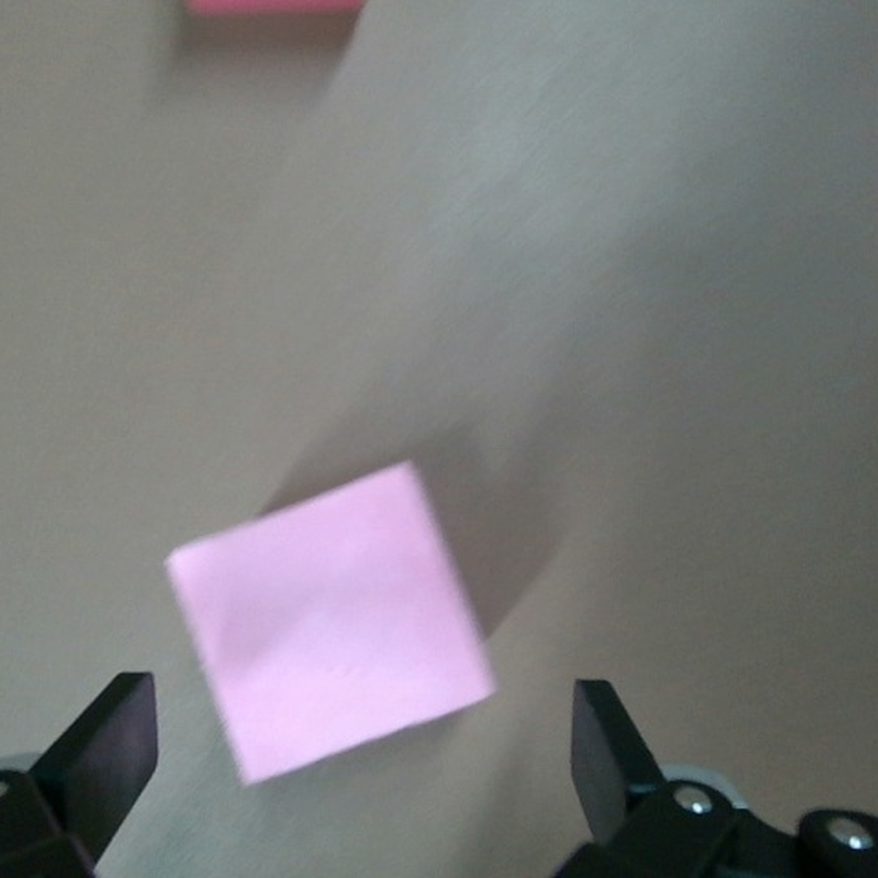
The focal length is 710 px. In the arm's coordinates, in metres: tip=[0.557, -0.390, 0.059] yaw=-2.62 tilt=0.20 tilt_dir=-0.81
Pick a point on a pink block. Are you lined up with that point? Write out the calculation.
Pink block: pixel (333, 621)
Going straight down, the gripper lands at: (367, 708)
Offset right in the image: about -0.008 m
Offset up in the image: about 0.021 m
Image right, in the arm's axes = (cos(yaw), sin(yaw)) = (cos(-2.62), sin(-2.62)) = (-0.867, -0.498)
Image up, in the arm's axes = (-sin(yaw), cos(yaw)) = (0.498, -0.867)
Move = offset right * image right + offset up * image up = -0.008 * (-0.867, -0.498) + 0.021 * (0.498, -0.867) = (0.017, -0.014) m
Target = tip + move = (0.557, -0.390) + (0.017, -0.014) = (0.574, -0.404) m
Distance to move = sqrt(0.017^2 + (-0.014)^2) = 0.022 m
Lined up (within 0.02 m)? 0.022 >= 0.02, so no
